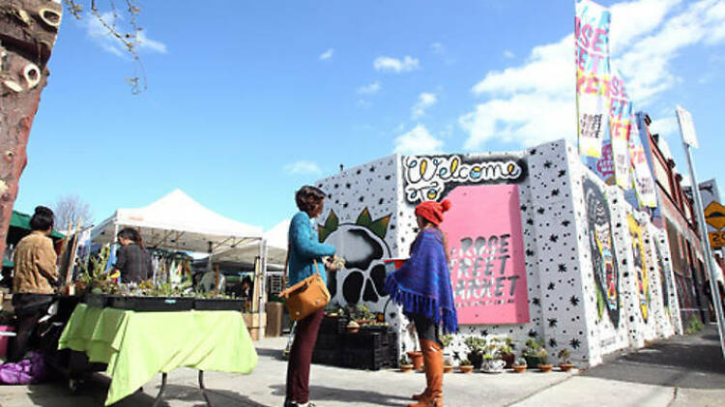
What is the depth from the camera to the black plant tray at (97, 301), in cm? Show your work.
Opposite edges: (84, 300), (108, 301)
True size across the line of sight ≈ 18.8 cm
Size in the image = √((108 - 84)² + (301 - 300)²) = 24 px
Focal length ≈ 390 px
Distance from the camera = focal length × true size / size in the image = 390 × 18.8 / 24 = 305.5 cm
